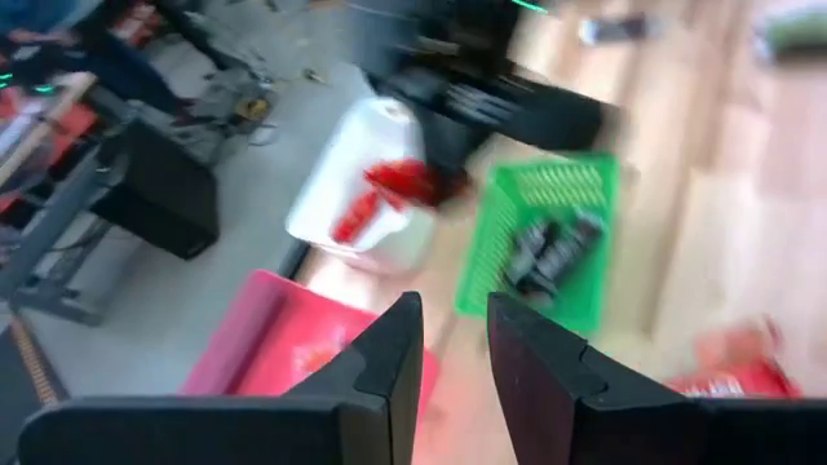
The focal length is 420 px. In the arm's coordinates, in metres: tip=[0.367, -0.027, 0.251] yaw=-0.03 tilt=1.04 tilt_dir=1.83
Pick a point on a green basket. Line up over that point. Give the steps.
Green basket: at (538, 189)
Going straight down, the gripper lands at: (590, 454)
Error right in the image ≈ 0.008 m (measured in the arm's xy plane; from this camera angle, the point appears left of the landing spot)
Error up in the image ≈ 0.222 m
Image right, in the arm's axes = (cos(yaw), sin(yaw)) = (cos(-0.03), sin(-0.03)) = (1.000, -0.030)
Image up, in the arm's axes = (-sin(yaw), cos(yaw)) = (0.030, 1.000)
Move = error right × image right + error up × image up = 0.008 × (1.000, -0.030) + 0.222 × (0.030, 1.000) = (0.015, 0.222) m
Goal = tip + move = (0.367, -0.027) + (0.015, 0.222) = (0.382, 0.195) m
Distance to move = √(0.015² + 0.222²) = 0.223 m
Lined up already (within 0.02 m)? 0.223 ≥ 0.02, so no
